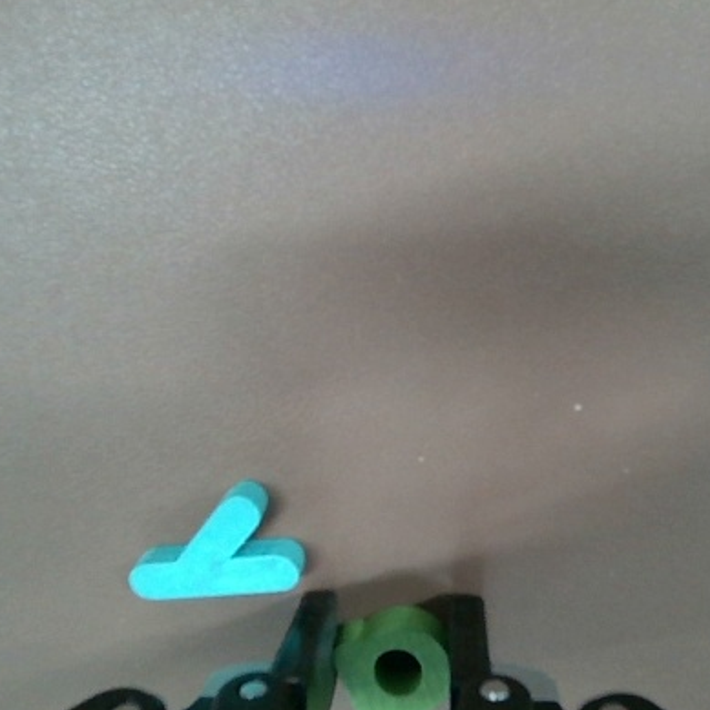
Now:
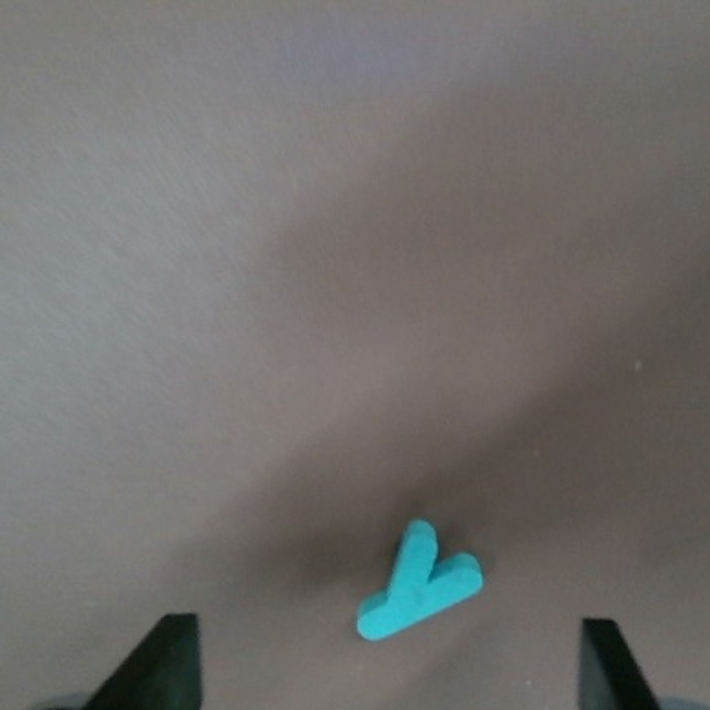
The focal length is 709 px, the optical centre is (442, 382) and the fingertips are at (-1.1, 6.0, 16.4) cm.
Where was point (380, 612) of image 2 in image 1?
[163, 568]
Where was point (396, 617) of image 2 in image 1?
[178, 583]
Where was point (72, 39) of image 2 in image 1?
out of view
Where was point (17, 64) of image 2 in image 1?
out of view
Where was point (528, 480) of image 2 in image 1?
[400, 487]
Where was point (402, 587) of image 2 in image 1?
[201, 549]
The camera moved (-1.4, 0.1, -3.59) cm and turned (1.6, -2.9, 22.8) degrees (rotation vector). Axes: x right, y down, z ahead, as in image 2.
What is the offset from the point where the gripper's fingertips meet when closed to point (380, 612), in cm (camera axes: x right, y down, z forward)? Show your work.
In image 1: (163, 568)
Lens distortion: small
With the camera's turn undone = (163, 568) rotated by (-1.6, 2.9, -22.8) degrees = (297, 672)
Parallax in x = 297 − 380 = -83 px
Pixels from centre = 297 − 442 = -145 px
Depth = (focal length × move right − pixels from centre × move ahead) ÷ parallax = (709 × (-1.4) − (-145) × (-3.59)) ÷ (-83) = (-992.6 − 520.55) ÷ (-83) = -1513.15 ÷ (-83) = 18.2 cm
Right of the camera = (x − centre x) × depth ÷ focal length = (380 − 442) × 18.2 ÷ 709 = -1.6 cm
Down from the camera = (y − centre y) × depth ÷ focal length = (612 − 382) × 18.2 ÷ 709 = 5.9 cm
From the fingertips = (right, down, depth) − fingertips = (-1.6, 5.9, 18.2) − (-1.1, 6.0, 16.4) = (-0.5, -0.1, 1.8) cm
Between the fingers? no
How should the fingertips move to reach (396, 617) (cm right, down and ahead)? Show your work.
In image 1: (178, 583)
Lens distortion: small
With the camera's turn undone = (178, 583) rotated by (-1.6, 2.9, -22.8) degrees = (316, 681)
Parallax in x = 316 − 396 = -80 px
Pixels from centre = 316 − 442 = -126 px
Depth = (focal length × move right − pixels from centre × move ahead) ÷ parallax = (709 × (-1.4) − (-126) × (-3.59)) ÷ (-80) = (-992.6 − 452.34) ÷ (-80) = -1444.94 ÷ (-80) = 18.1 cm
Right of the camera = (x − centre x) × depth ÷ focal length = (396 − 442) × 18.1 ÷ 709 = -1.2 cm
Down from the camera = (y − centre y) × depth ÷ focal length = (617 − 382) × 18.1 ÷ 709 = 6.0 cm
From the fingertips = (right, down, depth) − fingertips = (-1.2, 6.0, 18.1) − (-1.1, 6.0, 16.4) = (-0.1, 0.0, 1.7) cm
Between the fingers? no
